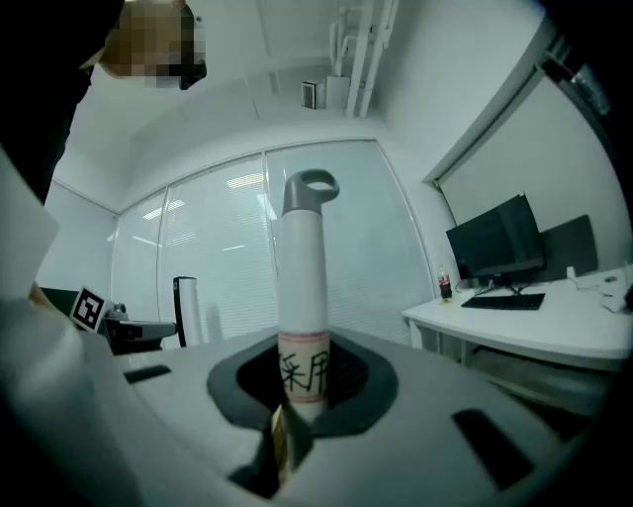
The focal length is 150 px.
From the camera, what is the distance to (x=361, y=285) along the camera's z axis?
3.359ft

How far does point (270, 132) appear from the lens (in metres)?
1.226

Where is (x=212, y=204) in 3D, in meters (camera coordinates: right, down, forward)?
(-0.845, -0.414, 1.090)

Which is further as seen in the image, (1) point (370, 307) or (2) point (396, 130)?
(2) point (396, 130)

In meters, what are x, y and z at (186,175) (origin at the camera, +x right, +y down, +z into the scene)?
(-1.244, -0.769, 1.116)

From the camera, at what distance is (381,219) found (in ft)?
3.641

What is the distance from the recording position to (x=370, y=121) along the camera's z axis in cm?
129.6

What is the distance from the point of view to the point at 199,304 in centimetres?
95.8

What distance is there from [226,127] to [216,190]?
89.4 centimetres

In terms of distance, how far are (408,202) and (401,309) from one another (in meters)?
0.889

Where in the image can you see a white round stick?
(303, 266)

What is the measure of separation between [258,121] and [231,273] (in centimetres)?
160.4

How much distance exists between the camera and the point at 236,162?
1163 millimetres

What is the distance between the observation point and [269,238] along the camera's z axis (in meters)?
1.054

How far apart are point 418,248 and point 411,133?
1065 mm

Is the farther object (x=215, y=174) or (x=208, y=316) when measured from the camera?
(x=215, y=174)

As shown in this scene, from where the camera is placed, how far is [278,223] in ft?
3.533

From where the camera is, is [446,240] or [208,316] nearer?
[208,316]
